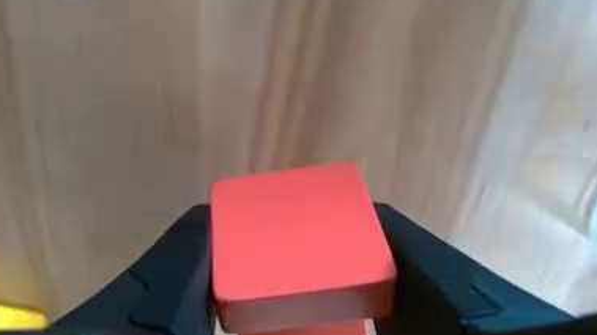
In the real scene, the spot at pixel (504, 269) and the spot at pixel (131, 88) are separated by 141 mm, point to point.
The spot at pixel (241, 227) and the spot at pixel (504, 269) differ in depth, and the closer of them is the spot at pixel (241, 227).
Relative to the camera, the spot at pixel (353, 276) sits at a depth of 84 mm.
